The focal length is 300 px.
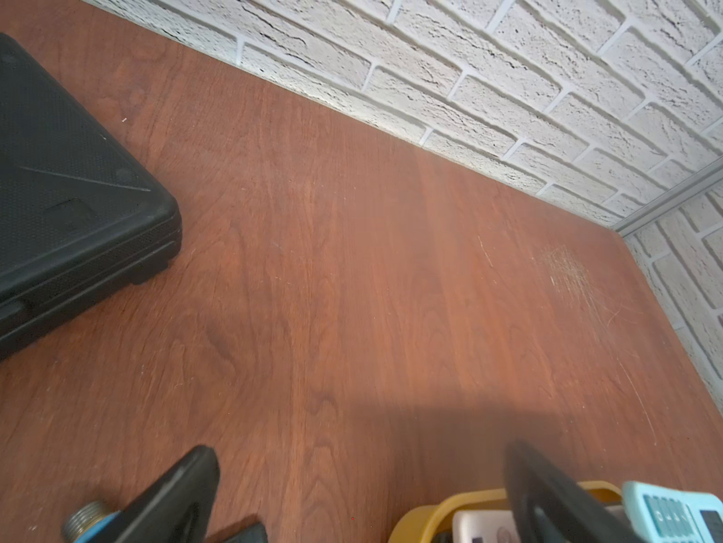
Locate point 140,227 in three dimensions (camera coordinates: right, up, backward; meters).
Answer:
(-0.146, 0.027, -0.203)

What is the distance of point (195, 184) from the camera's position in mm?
306

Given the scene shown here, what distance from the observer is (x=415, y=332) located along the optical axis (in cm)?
33.2

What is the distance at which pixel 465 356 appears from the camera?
1.133 feet

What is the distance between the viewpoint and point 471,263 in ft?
1.420

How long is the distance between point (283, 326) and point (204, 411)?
8.5 centimetres

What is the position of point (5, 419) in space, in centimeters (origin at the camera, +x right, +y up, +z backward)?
(-20.9, -8.1, -17.6)

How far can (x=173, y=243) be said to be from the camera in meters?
0.234

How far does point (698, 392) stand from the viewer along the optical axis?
0.542 metres

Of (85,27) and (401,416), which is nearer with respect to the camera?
(401,416)

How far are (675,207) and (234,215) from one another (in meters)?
0.915

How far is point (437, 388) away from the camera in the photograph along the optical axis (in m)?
0.310

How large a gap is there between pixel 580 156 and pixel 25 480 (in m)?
0.825

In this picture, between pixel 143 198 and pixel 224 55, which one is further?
pixel 224 55

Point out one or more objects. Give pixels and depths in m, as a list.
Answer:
- black moulded case (30, 187): 0.185 m

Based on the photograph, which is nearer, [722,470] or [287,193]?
[287,193]

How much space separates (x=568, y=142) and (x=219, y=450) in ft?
2.308

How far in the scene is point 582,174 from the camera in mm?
637
